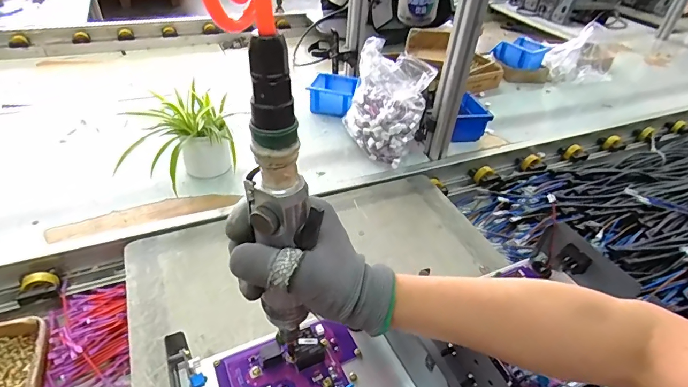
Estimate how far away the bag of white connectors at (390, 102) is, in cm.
88.1
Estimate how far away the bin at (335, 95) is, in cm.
105.4
